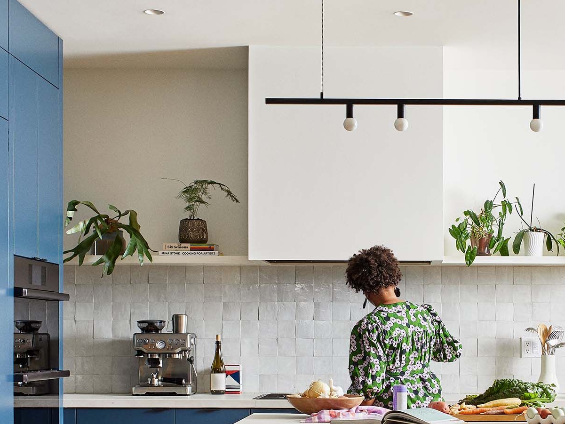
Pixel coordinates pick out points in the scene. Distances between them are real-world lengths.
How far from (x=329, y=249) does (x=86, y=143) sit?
1.63m

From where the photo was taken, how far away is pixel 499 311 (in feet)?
18.5

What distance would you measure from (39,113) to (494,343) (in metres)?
2.65

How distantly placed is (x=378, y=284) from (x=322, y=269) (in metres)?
1.45

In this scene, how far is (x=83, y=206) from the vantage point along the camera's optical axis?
5.95 m

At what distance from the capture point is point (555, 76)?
5735 mm

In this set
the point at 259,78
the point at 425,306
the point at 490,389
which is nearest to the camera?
the point at 490,389

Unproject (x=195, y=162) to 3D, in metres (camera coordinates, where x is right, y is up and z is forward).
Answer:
(-0.48, 0.28, 5.92)

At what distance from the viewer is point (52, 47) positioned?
5.18 metres

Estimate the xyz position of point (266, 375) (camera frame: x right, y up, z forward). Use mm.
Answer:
(-86, -902, 5725)

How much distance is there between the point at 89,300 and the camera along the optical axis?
590cm

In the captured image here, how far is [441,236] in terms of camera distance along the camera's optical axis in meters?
5.18

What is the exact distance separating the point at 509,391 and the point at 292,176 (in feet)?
6.37

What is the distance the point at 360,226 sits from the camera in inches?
205

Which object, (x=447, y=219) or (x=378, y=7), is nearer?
(x=378, y=7)

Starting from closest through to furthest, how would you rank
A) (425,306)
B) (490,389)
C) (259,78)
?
(490,389), (425,306), (259,78)

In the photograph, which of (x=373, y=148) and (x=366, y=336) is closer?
(x=366, y=336)

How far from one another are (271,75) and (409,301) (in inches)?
52.7

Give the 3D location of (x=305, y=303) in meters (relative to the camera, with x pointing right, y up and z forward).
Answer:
(0.13, -0.51, 5.75)

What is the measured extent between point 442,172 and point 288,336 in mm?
1313

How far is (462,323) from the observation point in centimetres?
565

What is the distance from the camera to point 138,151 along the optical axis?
5.96m

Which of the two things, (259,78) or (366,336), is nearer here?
(366,336)
